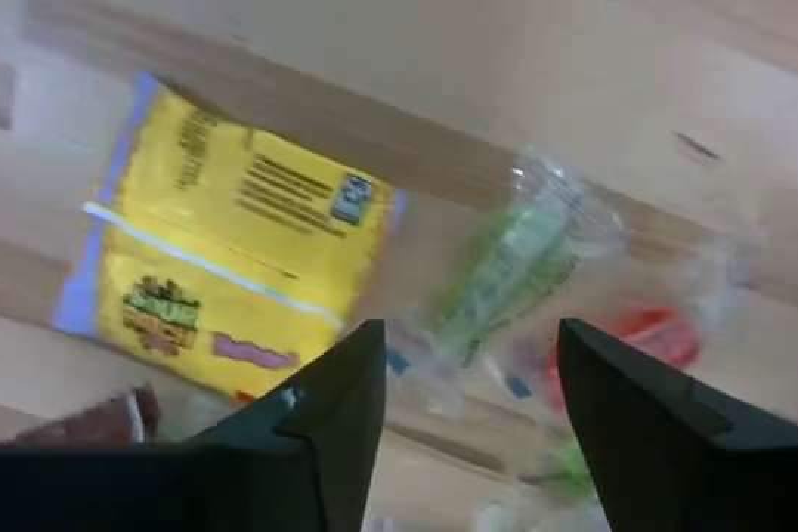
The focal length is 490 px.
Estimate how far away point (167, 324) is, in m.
0.139
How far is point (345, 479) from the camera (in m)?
0.070
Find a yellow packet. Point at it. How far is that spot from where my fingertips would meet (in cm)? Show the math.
Where the fingertips would meet: at (486, 346), depth ≈ 10.9 cm
Yellow packet: at (223, 281), depth ≈ 13.4 cm
Ahead = object depth − fingertip depth = 13.4 − 10.9 = 2.5 cm
Right of the fingertips ≈ -7.1 cm
Down from the fingertips ≈ -1.4 cm
Total distance = √(ahead² + right² + down²) = √(2.5² + (-7.1)² + (-1.4)²) = 7.7 cm
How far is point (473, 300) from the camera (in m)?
0.139
